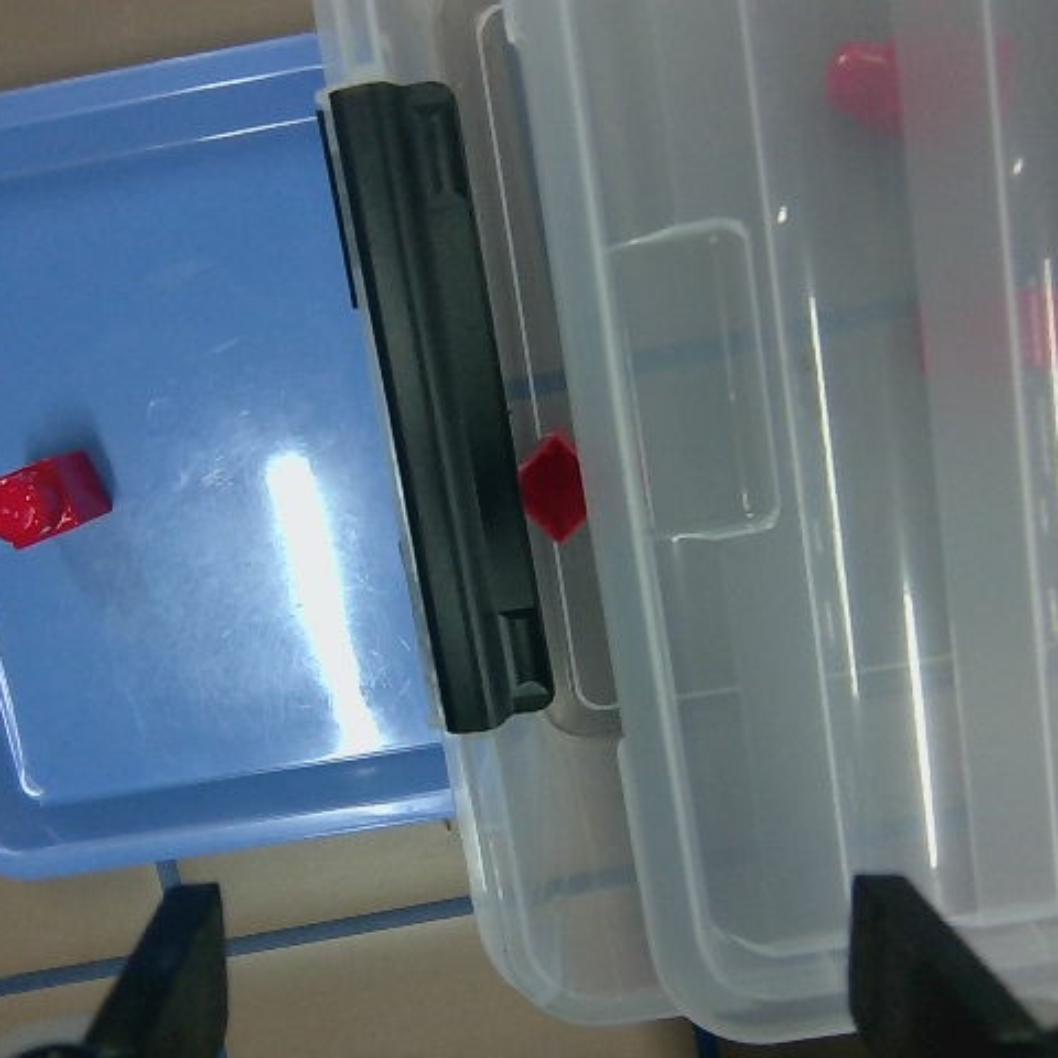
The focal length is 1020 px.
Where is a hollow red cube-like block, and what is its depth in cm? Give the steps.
Position in the image: (56, 494)
Opposite edges: (29, 465), (57, 534)
Size in the image = √((57 - 29)² + (534 - 465)²) = 74 px
Real size ≈ 3.0 cm
Depth = focal length × real size / size in the image = 1020 × 3.0 / 74 = 41.4 cm
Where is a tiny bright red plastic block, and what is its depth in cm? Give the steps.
Position in the image: (549, 474)
Opposite edges: (543, 440), (560, 540)
Size in the image = √((560 - 543)² + (540 - 440)²) = 101 px
Real size ≈ 3.9 cm
Depth = focal length × real size / size in the image = 1020 × 3.9 / 101 = 39.4 cm
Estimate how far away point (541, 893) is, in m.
0.319
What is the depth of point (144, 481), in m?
0.458
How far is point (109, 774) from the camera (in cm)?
48.2
